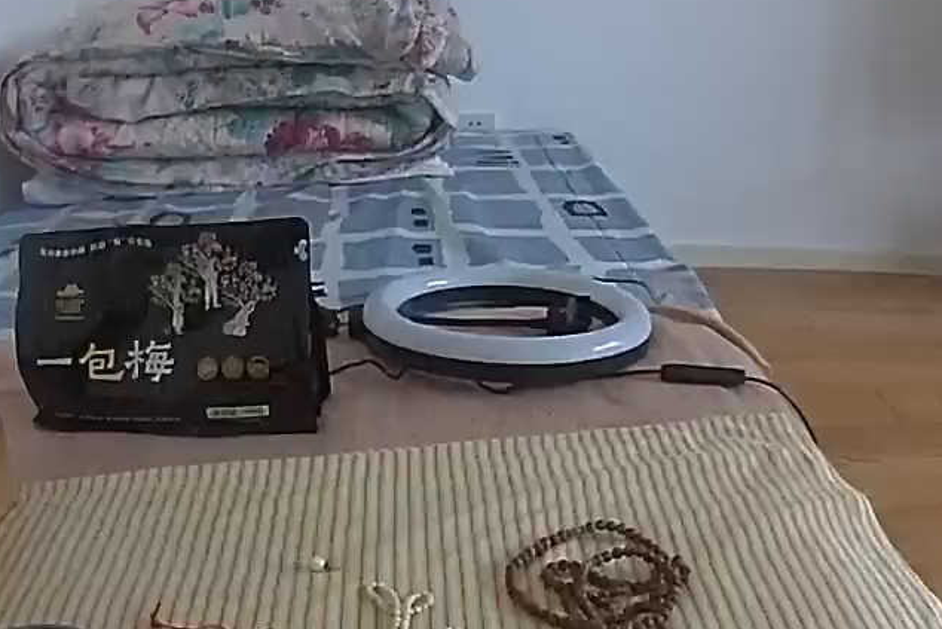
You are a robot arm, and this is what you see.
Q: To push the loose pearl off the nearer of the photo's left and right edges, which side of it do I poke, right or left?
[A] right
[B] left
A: A
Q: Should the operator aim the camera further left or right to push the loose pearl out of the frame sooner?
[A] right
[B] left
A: A
